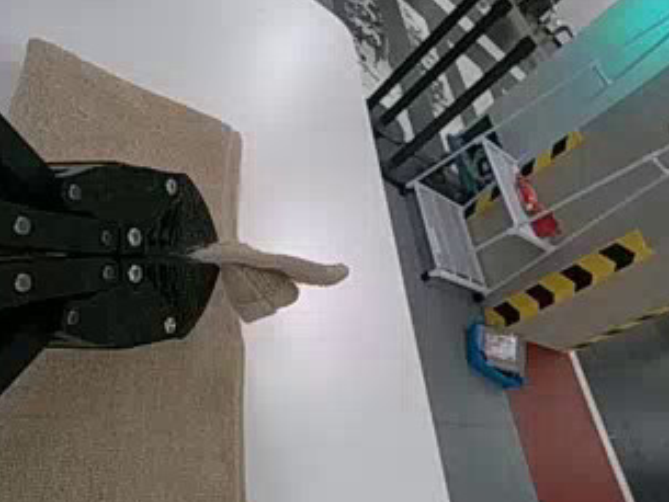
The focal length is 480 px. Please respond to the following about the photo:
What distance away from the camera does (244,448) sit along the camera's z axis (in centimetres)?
33.2

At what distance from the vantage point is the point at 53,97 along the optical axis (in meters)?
0.367

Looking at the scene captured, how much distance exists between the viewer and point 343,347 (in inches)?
17.55

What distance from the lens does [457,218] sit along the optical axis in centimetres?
249.4

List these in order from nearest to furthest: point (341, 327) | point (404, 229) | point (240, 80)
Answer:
point (341, 327), point (240, 80), point (404, 229)

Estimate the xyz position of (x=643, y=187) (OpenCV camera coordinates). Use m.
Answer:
(1.201, -0.248, 1.740)

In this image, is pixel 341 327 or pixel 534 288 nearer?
pixel 341 327

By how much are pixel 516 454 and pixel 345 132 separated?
1.802 metres

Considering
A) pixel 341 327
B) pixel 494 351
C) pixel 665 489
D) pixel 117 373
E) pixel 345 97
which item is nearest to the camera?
pixel 117 373

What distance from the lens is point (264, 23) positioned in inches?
26.37

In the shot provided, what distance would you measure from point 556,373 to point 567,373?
14.9 centimetres

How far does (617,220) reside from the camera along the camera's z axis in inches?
75.12

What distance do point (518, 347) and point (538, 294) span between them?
0.270m

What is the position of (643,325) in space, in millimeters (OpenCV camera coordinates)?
(2899, 702, 4196)

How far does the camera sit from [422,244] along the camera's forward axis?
2284mm

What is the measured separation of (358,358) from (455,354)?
5.503 ft

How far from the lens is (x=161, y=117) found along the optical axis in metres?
0.428

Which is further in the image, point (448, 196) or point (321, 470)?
point (448, 196)

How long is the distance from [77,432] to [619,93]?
8.011 ft

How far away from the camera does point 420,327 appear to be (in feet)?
6.400

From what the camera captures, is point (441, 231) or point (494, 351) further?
point (441, 231)

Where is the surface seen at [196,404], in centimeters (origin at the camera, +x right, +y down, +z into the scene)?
(-9.1, 10.2, 32.4)

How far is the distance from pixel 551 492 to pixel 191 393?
214.8 centimetres
